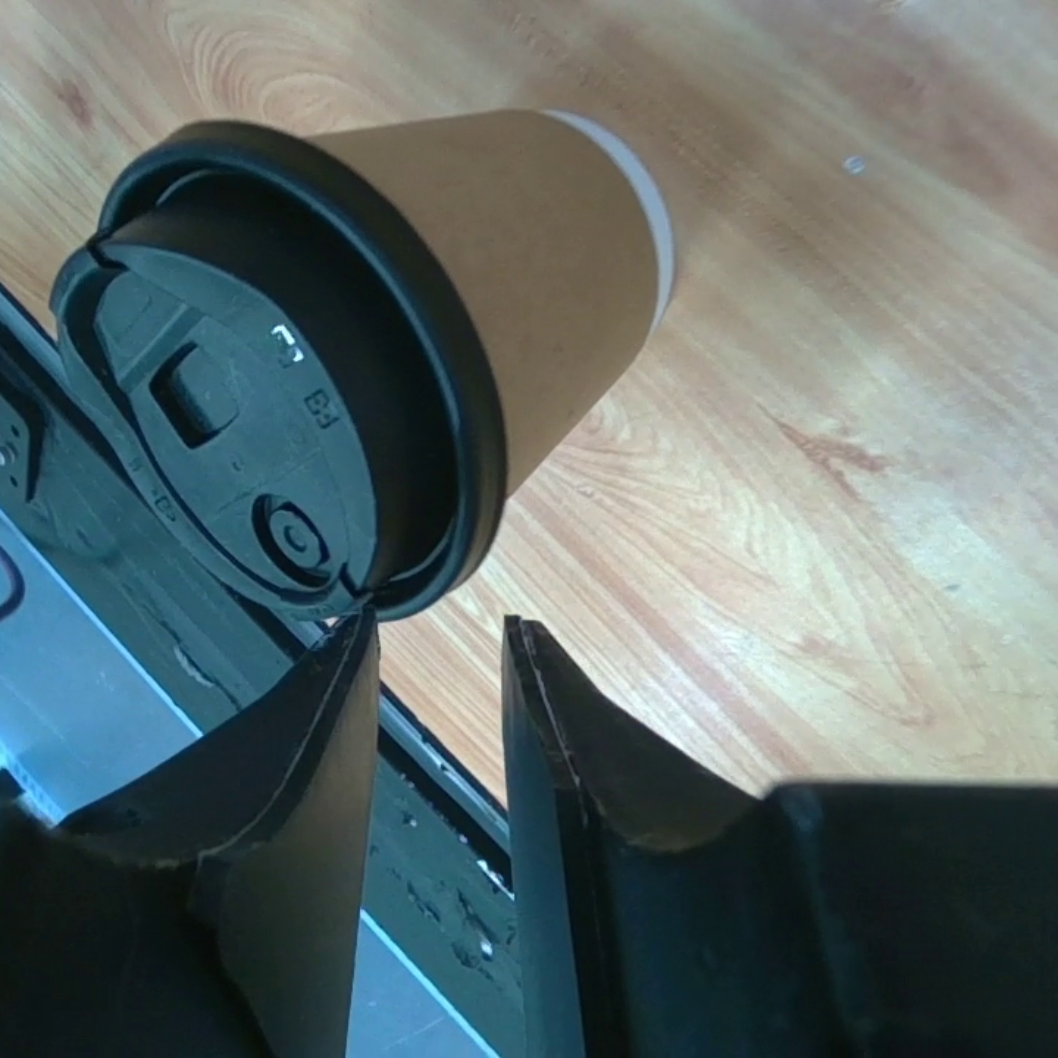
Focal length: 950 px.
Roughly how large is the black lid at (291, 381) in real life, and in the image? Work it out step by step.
Real size ≈ 8.4 cm
Edges: (141, 156), (436, 597)
Size in pixels = sqrt((436 - 141)^2 + (597 - 156)^2) = 531 px
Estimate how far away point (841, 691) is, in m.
0.233
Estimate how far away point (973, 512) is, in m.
0.191
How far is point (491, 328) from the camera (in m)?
0.142
